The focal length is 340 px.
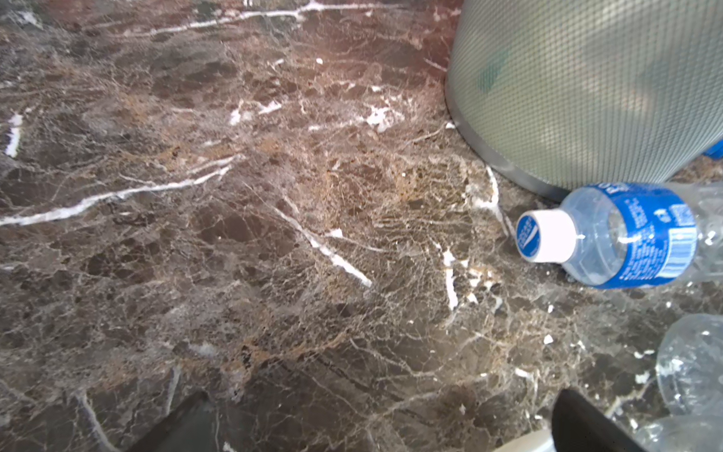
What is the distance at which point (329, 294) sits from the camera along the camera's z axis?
221 mm

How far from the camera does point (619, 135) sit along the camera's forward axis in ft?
0.68

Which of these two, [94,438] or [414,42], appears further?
[414,42]

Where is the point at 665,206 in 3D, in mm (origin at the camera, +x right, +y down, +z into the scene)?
(178, -11, 192)

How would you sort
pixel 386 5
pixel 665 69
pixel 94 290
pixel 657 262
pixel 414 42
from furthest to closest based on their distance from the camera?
pixel 386 5
pixel 414 42
pixel 94 290
pixel 657 262
pixel 665 69

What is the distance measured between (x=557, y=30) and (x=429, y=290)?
16.4cm

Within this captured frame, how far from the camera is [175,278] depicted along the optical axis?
220mm

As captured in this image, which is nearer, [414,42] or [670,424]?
[670,424]

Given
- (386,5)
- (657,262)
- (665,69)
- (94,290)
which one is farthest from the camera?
(386,5)

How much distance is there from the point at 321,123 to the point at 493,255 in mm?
167

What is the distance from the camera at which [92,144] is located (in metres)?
0.26

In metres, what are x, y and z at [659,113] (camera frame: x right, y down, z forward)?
(0.172, -0.061, 0.188)

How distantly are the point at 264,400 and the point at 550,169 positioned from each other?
0.24m

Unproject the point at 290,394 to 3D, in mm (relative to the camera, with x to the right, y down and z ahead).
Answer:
(-38, 85, 194)

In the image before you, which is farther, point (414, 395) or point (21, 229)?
point (21, 229)

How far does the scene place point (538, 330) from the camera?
8.66 inches

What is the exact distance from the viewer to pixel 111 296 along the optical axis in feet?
0.69

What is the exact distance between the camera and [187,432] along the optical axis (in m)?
0.09

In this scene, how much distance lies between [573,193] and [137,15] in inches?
15.97

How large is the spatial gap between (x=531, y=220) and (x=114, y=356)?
9.72 inches

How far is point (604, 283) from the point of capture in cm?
20.3

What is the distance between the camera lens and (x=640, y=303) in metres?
0.23

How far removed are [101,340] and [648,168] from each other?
1.166ft
